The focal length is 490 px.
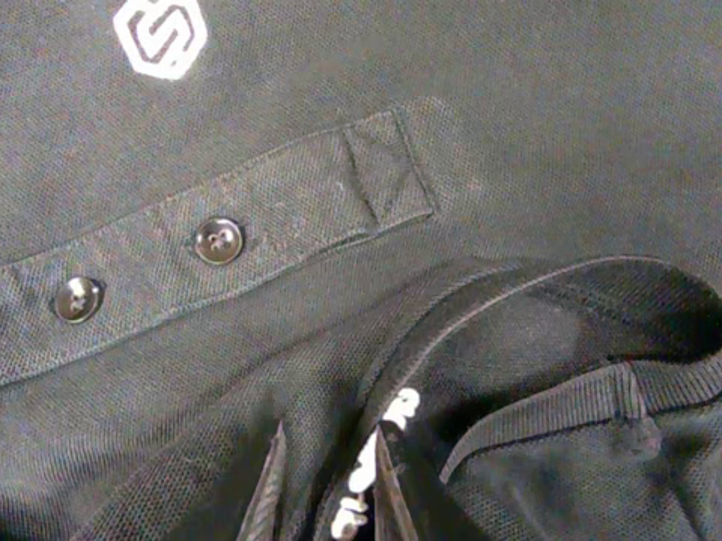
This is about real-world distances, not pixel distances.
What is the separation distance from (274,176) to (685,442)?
4.56 inches

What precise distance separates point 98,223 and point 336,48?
0.239ft

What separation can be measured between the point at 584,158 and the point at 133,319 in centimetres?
11.8

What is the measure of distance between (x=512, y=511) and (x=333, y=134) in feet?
0.338

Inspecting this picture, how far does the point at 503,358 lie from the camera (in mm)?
123

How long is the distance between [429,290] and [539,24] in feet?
0.237

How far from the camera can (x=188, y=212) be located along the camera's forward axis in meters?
0.117

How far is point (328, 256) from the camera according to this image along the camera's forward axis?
11.9 cm

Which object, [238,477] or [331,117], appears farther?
[331,117]

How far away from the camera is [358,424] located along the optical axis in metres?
0.118

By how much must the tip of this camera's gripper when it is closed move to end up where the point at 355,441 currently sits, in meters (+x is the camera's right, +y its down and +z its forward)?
(0.005, 0.007, 0.022)

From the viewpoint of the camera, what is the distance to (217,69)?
0.119 metres

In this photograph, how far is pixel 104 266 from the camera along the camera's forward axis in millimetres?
116

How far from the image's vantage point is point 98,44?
117 mm

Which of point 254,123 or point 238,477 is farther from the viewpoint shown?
point 254,123

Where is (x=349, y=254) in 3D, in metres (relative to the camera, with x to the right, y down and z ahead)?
(-0.003, -0.004, 0.119)

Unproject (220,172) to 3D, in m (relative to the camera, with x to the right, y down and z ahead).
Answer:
(-0.035, -0.024, 0.118)

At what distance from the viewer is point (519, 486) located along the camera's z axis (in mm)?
124

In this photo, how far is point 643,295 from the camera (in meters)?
0.117

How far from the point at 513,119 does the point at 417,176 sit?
29 millimetres

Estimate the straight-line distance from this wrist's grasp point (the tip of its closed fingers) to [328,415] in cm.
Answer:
2.3

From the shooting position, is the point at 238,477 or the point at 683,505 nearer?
the point at 238,477

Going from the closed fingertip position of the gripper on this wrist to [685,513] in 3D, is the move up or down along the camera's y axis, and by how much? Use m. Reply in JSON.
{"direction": "down", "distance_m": 0.025}

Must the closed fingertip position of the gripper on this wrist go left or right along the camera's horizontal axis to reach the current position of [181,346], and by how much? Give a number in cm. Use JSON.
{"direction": "left", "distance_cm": 3.8}

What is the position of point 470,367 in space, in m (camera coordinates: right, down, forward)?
(0.027, 0.024, 0.122)
